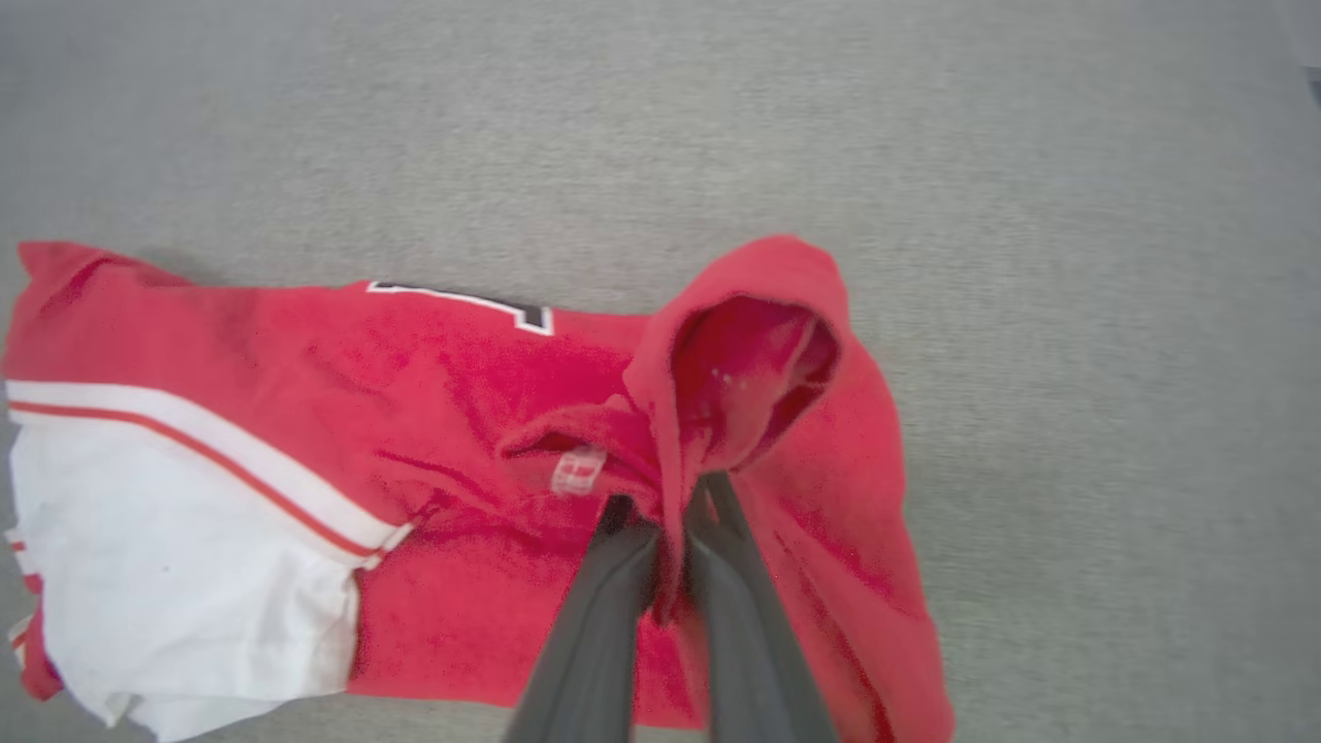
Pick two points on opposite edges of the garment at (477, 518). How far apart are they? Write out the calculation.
Physical size ≈ 12.6 cm
Opposite edges: (475, 297), (479, 701)
Size in the image = √((479 - 475)² + (701 - 297)²) = 404 px
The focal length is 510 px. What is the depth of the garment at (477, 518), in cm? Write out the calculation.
Distance = focal length · physical size / size in the image = 510 · 12.6 / 404 = 15.9 cm
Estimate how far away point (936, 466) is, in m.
0.168
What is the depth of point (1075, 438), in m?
0.167
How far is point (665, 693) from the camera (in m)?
0.145
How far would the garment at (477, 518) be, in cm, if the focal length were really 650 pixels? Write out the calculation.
Distance = focal length · physical size / size in the image = 650 · 12.6 / 404 = 20.3 cm
